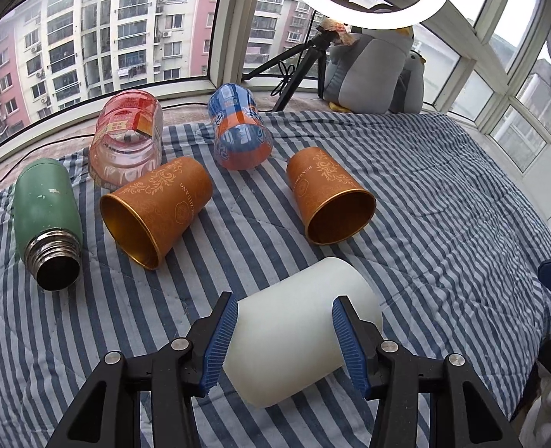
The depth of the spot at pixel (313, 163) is 22.4 cm.
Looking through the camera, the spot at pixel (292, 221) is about 24.8 cm away.
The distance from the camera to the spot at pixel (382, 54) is 37.5 cm.
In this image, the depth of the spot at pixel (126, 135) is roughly 17.4 cm.
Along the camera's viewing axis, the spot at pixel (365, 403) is 14.8 cm out.
